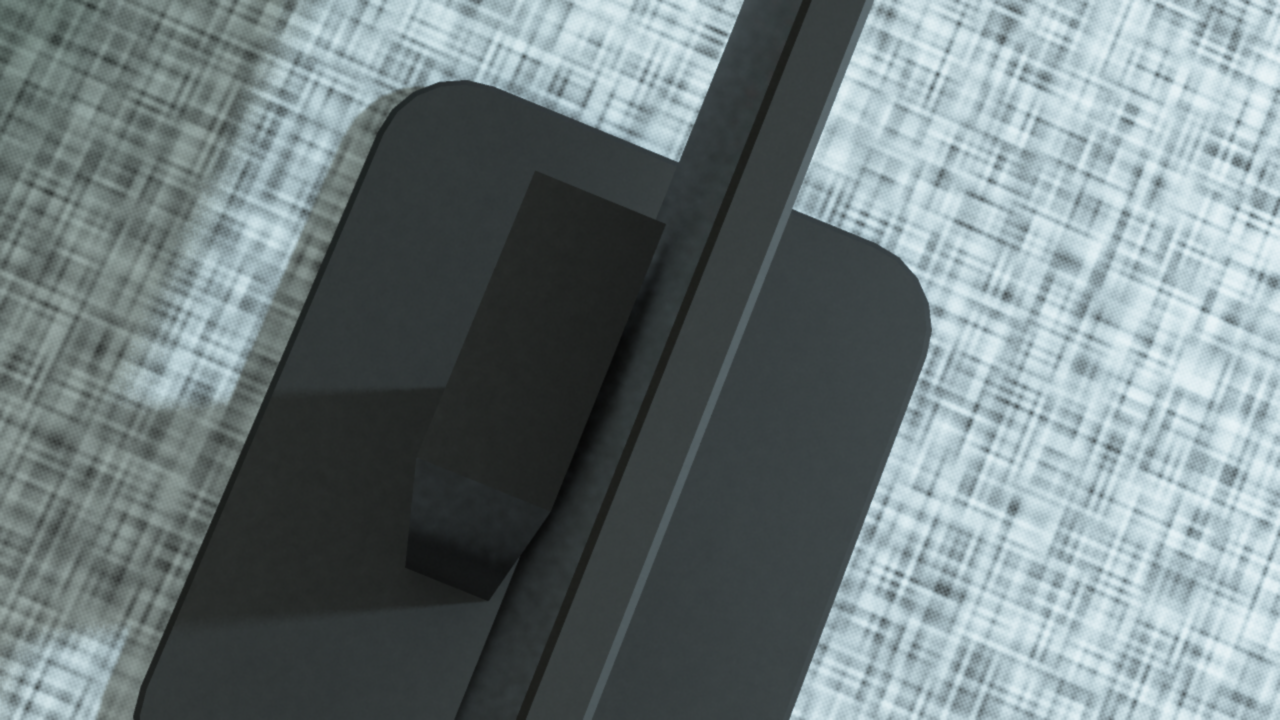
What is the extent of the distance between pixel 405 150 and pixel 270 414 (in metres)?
0.084

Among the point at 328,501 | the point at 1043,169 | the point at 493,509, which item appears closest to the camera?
the point at 493,509

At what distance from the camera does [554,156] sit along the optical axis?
72.5 cm

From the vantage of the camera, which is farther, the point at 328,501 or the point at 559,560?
the point at 328,501

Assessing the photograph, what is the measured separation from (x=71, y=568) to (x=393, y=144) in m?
0.149

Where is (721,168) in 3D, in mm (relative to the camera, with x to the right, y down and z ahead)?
(11, -26, 341)

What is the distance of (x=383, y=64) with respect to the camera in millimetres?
734

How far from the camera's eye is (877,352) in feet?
2.380

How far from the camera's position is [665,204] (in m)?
0.588

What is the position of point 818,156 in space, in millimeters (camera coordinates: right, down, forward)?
(52, -60, 743)

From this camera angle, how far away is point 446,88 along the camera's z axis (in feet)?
2.378

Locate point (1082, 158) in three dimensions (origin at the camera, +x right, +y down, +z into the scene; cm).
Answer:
(13.1, -6.0, 75.1)

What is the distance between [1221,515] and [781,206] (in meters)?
0.471

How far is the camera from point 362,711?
0.696 m

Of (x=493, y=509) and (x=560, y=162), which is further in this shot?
(x=560, y=162)

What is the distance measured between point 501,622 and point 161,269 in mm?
231

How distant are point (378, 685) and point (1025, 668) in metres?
0.185

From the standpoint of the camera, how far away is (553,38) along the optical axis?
29.15 inches

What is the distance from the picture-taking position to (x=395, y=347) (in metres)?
0.712

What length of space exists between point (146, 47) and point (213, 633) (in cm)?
17.0

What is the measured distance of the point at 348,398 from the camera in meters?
0.709

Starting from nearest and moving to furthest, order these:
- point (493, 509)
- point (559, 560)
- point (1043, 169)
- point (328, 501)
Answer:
point (559, 560) → point (493, 509) → point (328, 501) → point (1043, 169)
